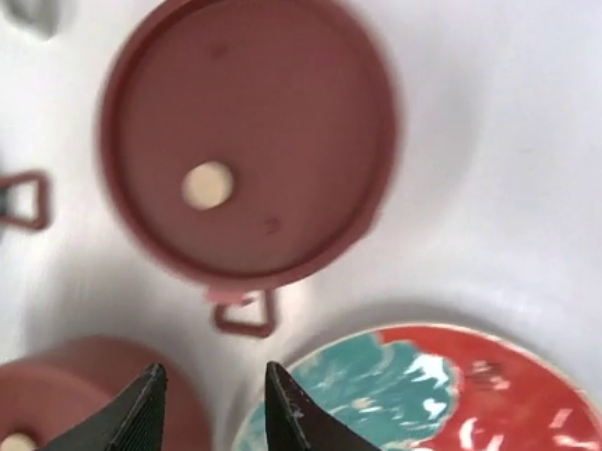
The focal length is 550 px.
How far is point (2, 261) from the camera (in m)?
0.369
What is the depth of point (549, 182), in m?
0.289
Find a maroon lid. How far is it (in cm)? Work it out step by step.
Position in the image: (247, 115)
Opposite edges: (113, 199), (383, 64)
Span in the image = sqrt((383 - 113)**2 + (199 - 64)**2) = 302 px
Real span ~ 14.0 cm
Distance from the camera = focal length * real span / span in the image = 550 * 14.0 / 302 = 25.5 cm
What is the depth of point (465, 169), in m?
0.298
